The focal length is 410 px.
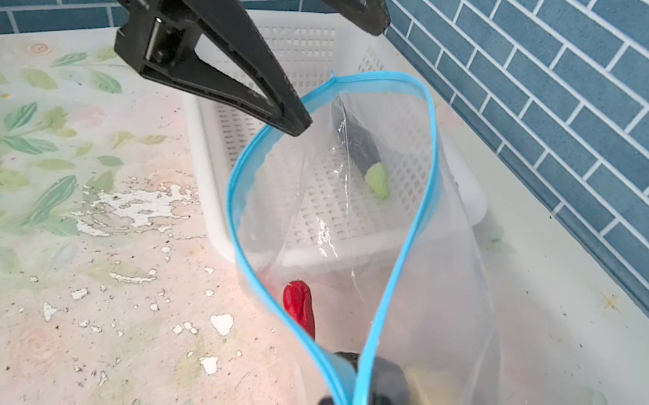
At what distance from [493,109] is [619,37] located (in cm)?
19.6

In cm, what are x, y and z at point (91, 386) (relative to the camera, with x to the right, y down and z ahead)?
(-17.8, 13.3, 33.2)

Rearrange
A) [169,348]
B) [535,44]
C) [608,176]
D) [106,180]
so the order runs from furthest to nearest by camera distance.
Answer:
[535,44]
[608,176]
[106,180]
[169,348]

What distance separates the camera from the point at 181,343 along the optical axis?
0.363 m

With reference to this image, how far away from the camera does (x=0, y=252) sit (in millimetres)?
384

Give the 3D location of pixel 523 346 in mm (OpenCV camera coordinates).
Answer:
(212, 142, 424)

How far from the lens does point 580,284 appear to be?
48.8 centimetres

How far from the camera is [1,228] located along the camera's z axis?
397 millimetres

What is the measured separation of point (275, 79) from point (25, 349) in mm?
318

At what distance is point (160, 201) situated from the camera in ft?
1.462

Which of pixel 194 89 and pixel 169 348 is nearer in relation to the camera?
pixel 194 89

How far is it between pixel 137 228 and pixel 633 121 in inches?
22.29

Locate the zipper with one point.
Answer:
(435, 158)

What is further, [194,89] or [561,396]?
[561,396]

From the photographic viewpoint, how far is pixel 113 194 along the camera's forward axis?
441 mm

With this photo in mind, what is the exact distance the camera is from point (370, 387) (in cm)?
8.6

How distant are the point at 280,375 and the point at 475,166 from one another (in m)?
0.391

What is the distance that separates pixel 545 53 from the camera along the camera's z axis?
53.1 cm
